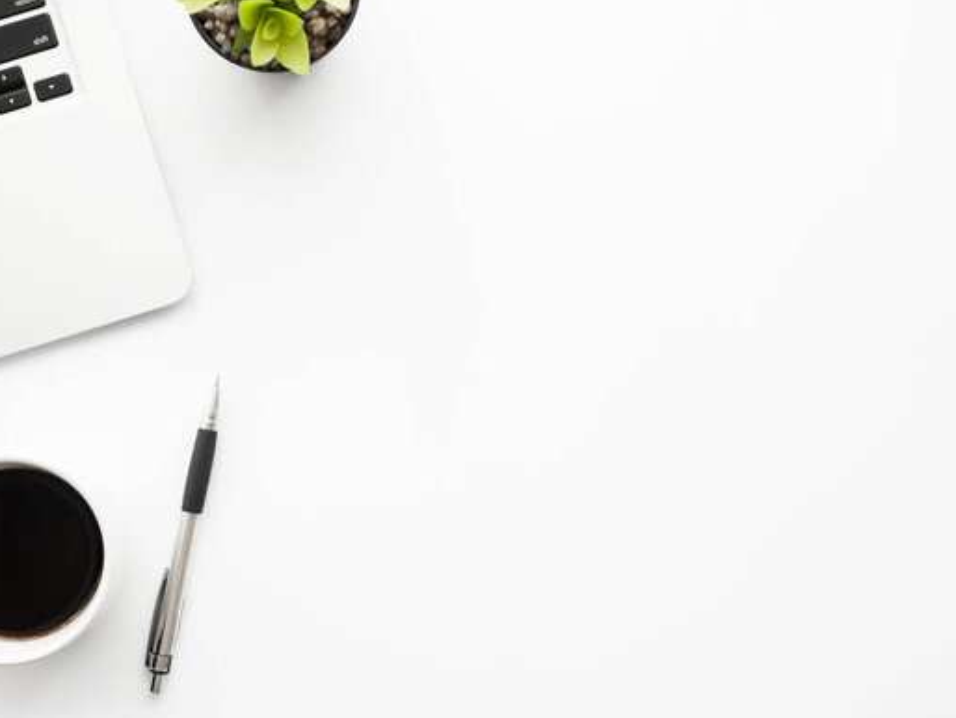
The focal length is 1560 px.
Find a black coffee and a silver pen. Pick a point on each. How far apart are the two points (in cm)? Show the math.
Black coffee: pixel (17, 553), depth ≈ 68.7 cm
Silver pen: pixel (181, 549), depth ≈ 69.6 cm
Gap in the image plane ≈ 7.1 cm
Depth gap = 69.6 − 68.7 = 0.9 cm
Straight-line distance = √(gap in the image plane² + depth gap²) = √(7.1² + 0.9²) = 7.2 cm
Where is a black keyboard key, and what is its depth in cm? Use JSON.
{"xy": [10, 41], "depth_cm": 66.4}
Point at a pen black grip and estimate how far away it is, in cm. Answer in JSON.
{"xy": [199, 473], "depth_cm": 69.4}
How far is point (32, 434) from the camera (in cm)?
70.6
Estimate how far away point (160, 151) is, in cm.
70.3
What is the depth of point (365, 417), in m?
0.709
